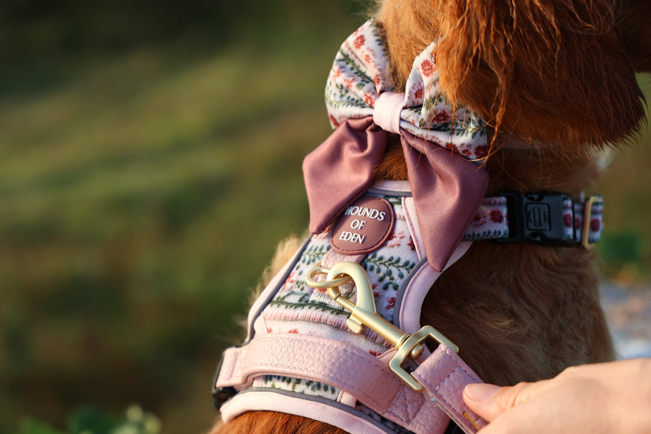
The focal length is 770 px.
By my estimate, the gold metal clasp at pixel (372, 316) is 0.396 metres from the camera.
The estimated depth of the black plastic buckle at pixel (537, 219) from the camera is 0.434 metres.
From where the picture was taken, the oval leather tag at pixel (363, 226) is about 0.432 metres away.
From the viewpoint of this photo, the sailor bow tie at pixel (420, 140) is 0.427 metres away.
The straight-line distance between the gold metal clasp at pixel (372, 316) and the spot at (617, 128) is 0.158 metres.
From the lens, the spot at (524, 164) is about 0.443 metres away.
The camera sees the spot at (617, 128) at a depth of 0.393 metres.
From the lens, the spot at (475, 355) is about 0.415 metres away.
